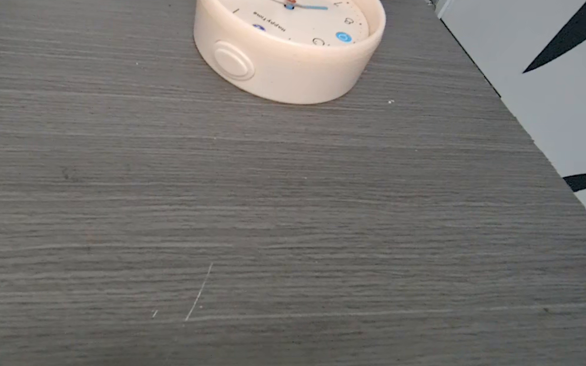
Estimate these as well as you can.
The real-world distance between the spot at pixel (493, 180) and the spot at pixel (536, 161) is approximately 5 cm.
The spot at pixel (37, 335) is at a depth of 13 cm.
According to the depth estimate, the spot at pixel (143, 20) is 28 cm from the camera.
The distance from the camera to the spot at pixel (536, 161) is 32 cm.
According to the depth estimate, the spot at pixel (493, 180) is 28 cm from the camera.
